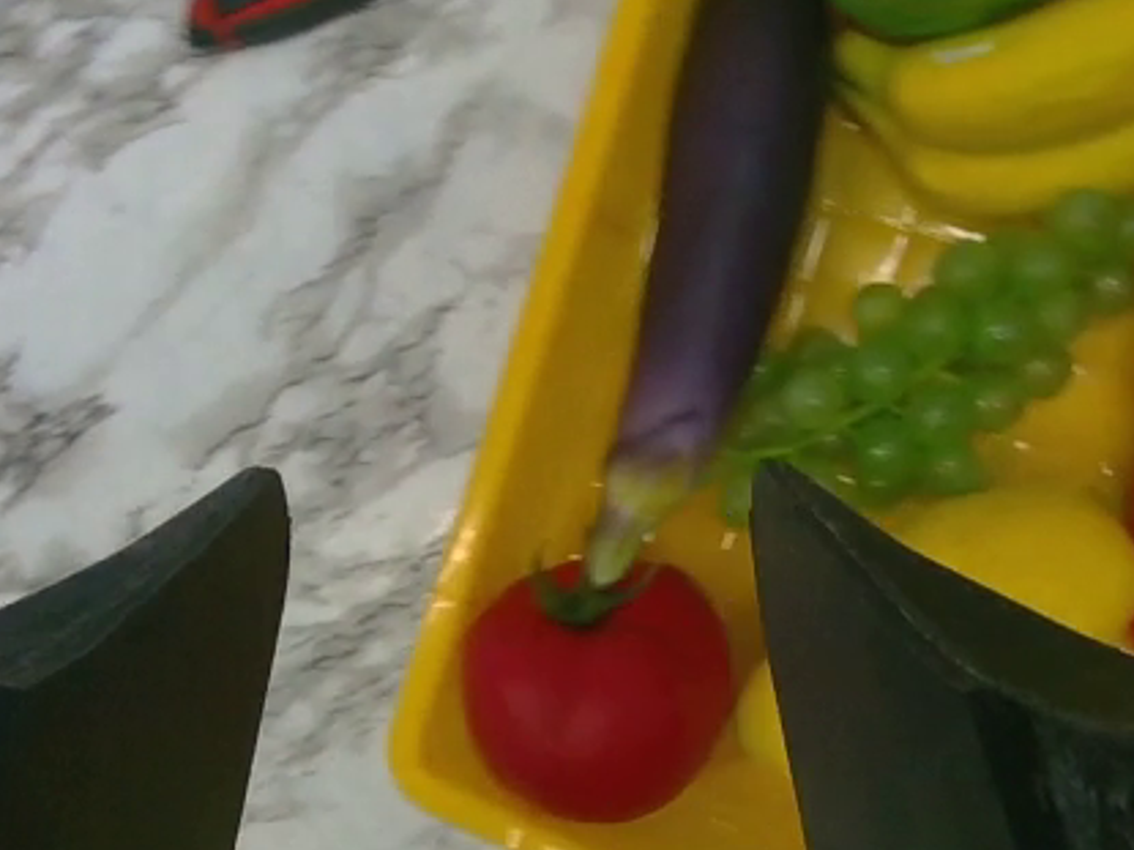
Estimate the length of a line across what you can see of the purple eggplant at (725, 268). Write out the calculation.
Actual size ≈ 4.0 cm
Edges: (651, 254), (782, 280)
Size in the image = sqrt((782 - 651)^2 + (280 - 254)^2) = 134 px
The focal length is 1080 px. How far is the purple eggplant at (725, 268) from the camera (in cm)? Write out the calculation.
Distance = focal length * actual size / size in the image = 1080 * 4.0 / 134 = 32.2 cm
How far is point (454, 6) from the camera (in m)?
0.40
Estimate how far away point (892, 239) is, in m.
0.35
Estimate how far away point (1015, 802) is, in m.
0.06
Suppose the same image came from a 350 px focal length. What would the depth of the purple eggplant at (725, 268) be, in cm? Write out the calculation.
Distance = focal length * actual size / size in the image = 350 * 4.0 / 134 = 10.4 cm
